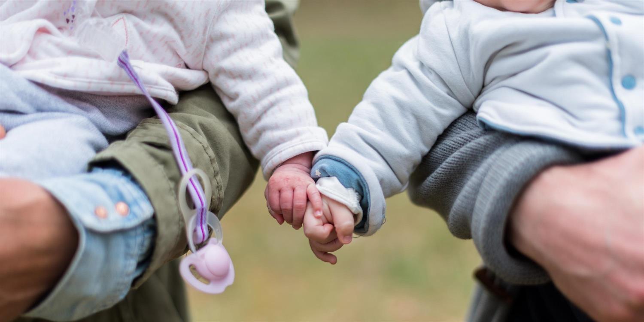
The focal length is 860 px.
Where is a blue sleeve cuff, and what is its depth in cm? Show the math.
Pixel: (346, 181)
Opposite edges: (324, 155), (368, 221)
Size in pixels = sqrt((368 - 324)**2 + (221 - 155)**2) = 79 px
Actual size ~ 6.5 cm
Depth = focal length * actual size / size in pixels = 860 * 6.5 / 79 = 70.8 cm
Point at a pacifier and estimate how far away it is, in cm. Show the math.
Pixel: (212, 248)
Opposite edges: (190, 171), (214, 292)
Size in pixels = sqrt((214 - 190)**2 + (292 - 171)**2) = 123 px
Actual size ~ 9.2 cm
Depth = focal length * actual size / size in pixels = 860 * 9.2 / 123 = 64.3 cm
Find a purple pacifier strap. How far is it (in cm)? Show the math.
Pixel: (176, 149)
Opposite edges: (123, 50), (207, 235)
Size in pixels = sqrt((207 - 123)**2 + (235 - 50)**2) = 203 px
Actual size ~ 15.2 cm
Depth = focal length * actual size / size in pixels = 860 * 15.2 / 203 = 64.4 cm
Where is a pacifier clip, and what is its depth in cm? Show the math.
Pixel: (196, 216)
Opposite edges: (125, 50), (221, 292)
Size in pixels = sqrt((221 - 125)**2 + (292 - 50)**2) = 260 px
Actual size ~ 19.4 cm
Depth = focal length * actual size / size in pixels = 860 * 19.4 / 260 = 64.2 cm
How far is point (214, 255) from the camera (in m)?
0.642
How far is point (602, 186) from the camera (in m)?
0.575
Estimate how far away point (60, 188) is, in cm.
56.1
